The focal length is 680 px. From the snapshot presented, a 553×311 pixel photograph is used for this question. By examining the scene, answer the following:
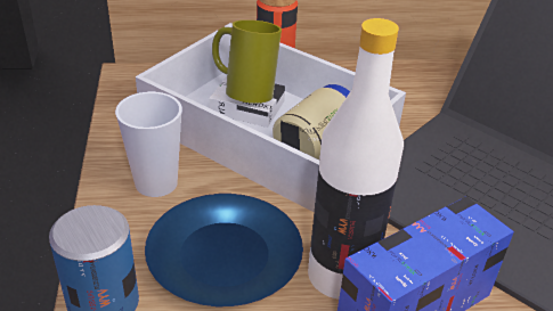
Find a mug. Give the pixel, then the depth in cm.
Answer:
(250, 59), 90.7 cm

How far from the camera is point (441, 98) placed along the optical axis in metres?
1.044

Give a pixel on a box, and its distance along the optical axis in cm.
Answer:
[420,278], 62.2 cm

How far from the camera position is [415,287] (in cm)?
61.3

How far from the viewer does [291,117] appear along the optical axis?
85.6cm

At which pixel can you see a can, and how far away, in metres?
(95, 266), 0.620 metres

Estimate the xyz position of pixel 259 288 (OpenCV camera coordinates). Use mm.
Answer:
(-18, 141, 716)

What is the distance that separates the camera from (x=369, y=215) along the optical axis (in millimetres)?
651

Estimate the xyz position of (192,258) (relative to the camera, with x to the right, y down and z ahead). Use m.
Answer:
(-0.094, 0.115, 0.759)

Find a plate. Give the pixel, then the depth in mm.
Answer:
(224,250), 770 mm

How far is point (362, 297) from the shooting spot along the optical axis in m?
0.638

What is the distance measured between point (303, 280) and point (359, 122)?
22.3cm

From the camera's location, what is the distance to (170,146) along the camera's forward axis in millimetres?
798

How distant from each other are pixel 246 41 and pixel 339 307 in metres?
0.385

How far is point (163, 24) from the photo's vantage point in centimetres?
127.8

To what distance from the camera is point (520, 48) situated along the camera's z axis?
92.7 cm

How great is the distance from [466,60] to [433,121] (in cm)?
9.5
